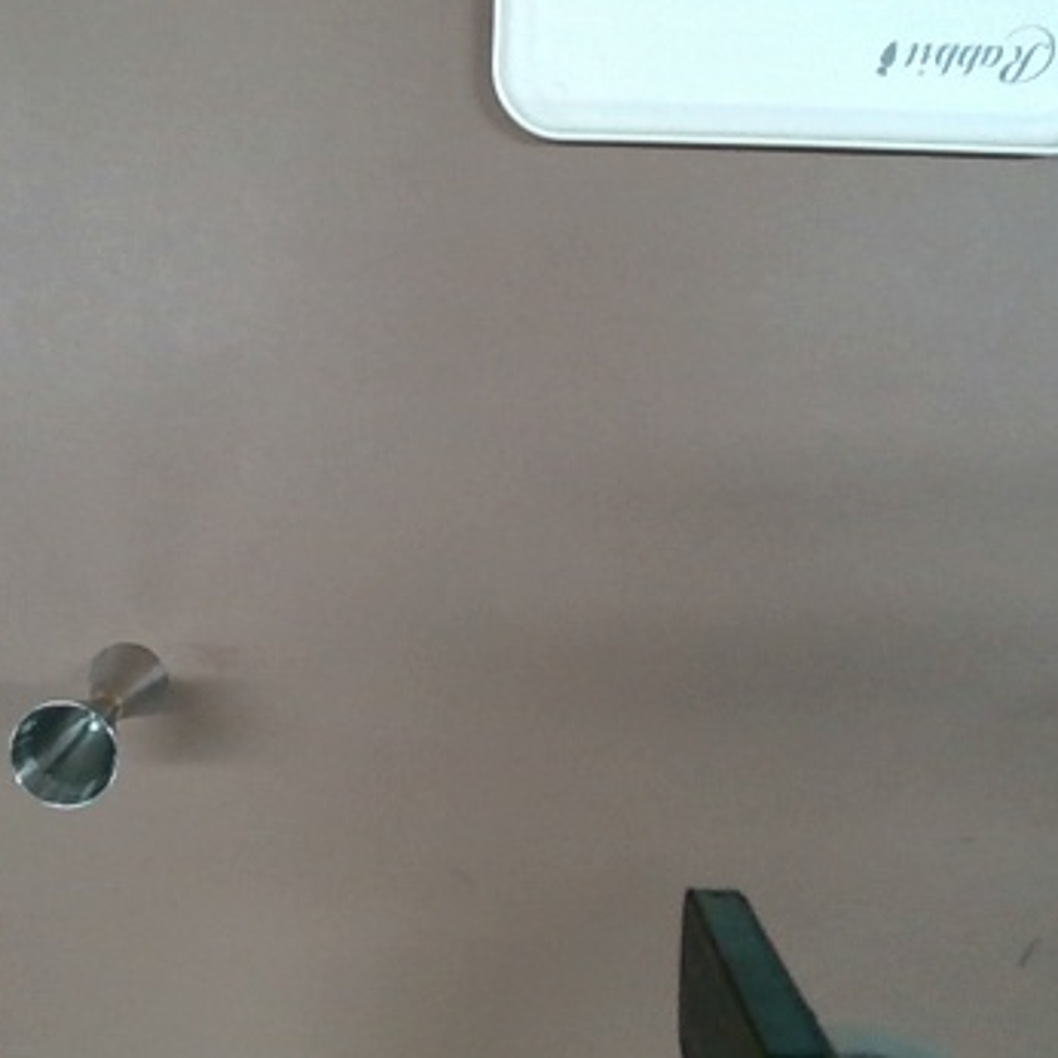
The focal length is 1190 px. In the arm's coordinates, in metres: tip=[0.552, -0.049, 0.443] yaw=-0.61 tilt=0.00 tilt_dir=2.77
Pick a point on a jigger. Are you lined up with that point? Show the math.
Jigger: at (68, 741)
Where the gripper would land: (390, 555)
Offset right in the image ≈ -0.137 m
Offset up in the image ≈ -0.064 m
Image right, in the arm's axes = (cos(yaw), sin(yaw)) = (cos(-0.61), sin(-0.61)) = (0.820, -0.573)
Image up, in the arm's axes = (-sin(yaw), cos(yaw)) = (0.573, 0.820)
Move = offset right · image right + offset up · image up = -0.137 · (0.820, -0.573) + (-0.064) · (0.573, 0.820) = (-0.149, 0.026) m
Target = tip + move = (0.552, -0.049) + (-0.149, 0.026) = (0.403, -0.023) m
Length of the move = √((-0.149)² + 0.026²) = 0.151 m
Lined up (within 0.02 m)? 0.151 ≥ 0.02, so no
